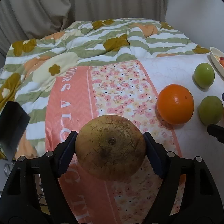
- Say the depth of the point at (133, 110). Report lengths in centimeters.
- 16.1 centimeters
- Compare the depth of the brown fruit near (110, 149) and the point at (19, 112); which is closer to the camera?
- The brown fruit near (110, 149)
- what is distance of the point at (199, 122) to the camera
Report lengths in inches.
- 5.5 inches
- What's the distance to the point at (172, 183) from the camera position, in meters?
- 0.045 meters
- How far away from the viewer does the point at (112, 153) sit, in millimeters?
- 80 millimeters
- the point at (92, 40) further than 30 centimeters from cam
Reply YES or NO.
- YES
